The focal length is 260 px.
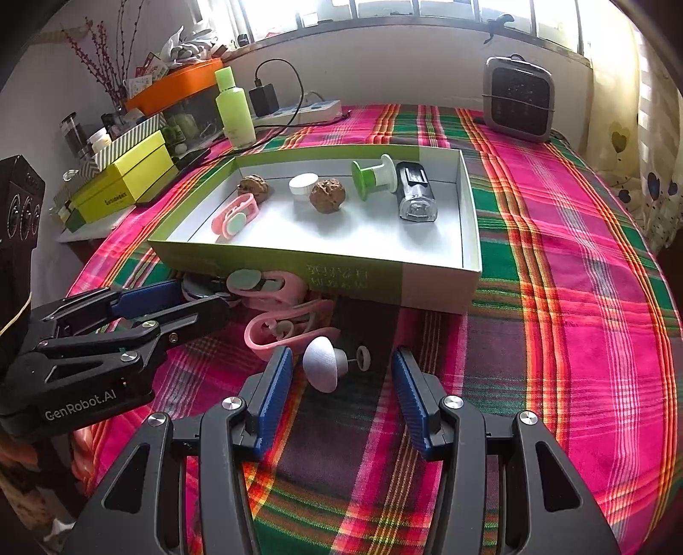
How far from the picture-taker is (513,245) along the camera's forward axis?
15.8cm

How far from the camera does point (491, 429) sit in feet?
0.212

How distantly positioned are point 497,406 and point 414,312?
68mm

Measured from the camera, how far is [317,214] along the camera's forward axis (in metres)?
0.210

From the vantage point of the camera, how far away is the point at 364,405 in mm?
114

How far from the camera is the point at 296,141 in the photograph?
340 mm

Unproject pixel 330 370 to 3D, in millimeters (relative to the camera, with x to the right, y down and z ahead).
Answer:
(-4, 36, 109)

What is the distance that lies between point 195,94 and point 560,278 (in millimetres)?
734

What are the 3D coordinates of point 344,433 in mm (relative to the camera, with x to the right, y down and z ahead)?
(2, 67, 107)

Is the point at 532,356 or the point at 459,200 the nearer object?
the point at 532,356

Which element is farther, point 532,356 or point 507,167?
point 507,167

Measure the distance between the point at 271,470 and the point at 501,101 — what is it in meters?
0.480

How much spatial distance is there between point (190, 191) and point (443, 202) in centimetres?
32.6

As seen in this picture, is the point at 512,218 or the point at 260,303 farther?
the point at 512,218

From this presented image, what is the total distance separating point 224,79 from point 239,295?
38.4 cm

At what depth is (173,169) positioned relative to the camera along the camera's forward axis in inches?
14.78

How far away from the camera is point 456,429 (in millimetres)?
64

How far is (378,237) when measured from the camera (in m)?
0.182

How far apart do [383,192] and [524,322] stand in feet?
0.509

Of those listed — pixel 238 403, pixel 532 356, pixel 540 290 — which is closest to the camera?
pixel 238 403

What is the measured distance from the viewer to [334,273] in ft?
0.448

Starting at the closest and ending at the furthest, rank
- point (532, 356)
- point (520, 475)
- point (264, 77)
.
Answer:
point (520, 475), point (532, 356), point (264, 77)

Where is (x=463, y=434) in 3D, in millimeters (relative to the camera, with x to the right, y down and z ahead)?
(36, 42, 61)
